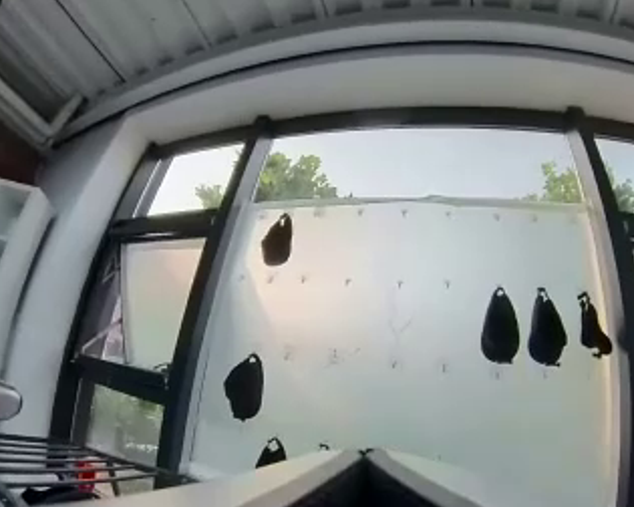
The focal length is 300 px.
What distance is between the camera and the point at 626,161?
989mm

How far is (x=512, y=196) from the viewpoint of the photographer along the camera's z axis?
111.9cm

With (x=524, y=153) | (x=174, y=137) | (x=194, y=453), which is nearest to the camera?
(x=194, y=453)

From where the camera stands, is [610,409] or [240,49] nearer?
[610,409]

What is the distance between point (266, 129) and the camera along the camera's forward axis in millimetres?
1698

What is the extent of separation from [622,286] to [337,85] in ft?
4.939

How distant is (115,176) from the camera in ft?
5.934

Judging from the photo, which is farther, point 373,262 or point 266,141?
point 266,141

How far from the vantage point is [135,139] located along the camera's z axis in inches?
75.97

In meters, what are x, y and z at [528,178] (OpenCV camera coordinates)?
(0.904, -0.365, 1.133)

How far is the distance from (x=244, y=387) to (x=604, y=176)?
1716mm

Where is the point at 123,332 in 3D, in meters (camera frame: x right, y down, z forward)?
(-1.075, 0.398, 1.534)

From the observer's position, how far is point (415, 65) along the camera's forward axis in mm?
1241

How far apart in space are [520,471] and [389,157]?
4.603ft

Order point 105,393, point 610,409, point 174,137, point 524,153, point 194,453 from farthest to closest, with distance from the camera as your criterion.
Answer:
point 174,137 → point 105,393 → point 524,153 → point 194,453 → point 610,409

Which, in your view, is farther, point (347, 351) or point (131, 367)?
point (131, 367)

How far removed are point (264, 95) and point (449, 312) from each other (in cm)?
142.5

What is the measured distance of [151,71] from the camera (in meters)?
1.815

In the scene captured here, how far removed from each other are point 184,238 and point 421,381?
1.363 metres

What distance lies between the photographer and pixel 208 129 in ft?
6.190

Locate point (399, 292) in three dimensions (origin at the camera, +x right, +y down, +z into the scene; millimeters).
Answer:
(306, 143, 1091)

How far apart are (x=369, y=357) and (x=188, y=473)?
35.56 inches

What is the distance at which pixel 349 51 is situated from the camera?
4.434ft
